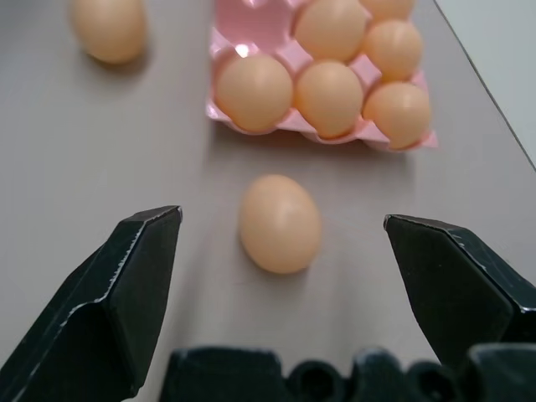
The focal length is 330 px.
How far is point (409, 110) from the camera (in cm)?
18.2
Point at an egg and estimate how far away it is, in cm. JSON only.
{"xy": [280, 225], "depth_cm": 14.3}
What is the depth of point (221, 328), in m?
0.147
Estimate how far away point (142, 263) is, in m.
0.069
